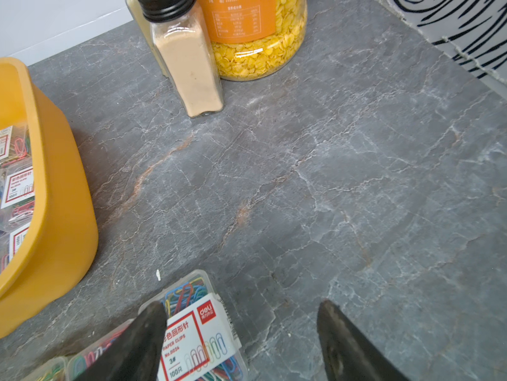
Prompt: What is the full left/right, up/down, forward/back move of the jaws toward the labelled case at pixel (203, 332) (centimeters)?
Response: The move is 2.4 cm to the left, 4.6 cm down and 1.9 cm forward.

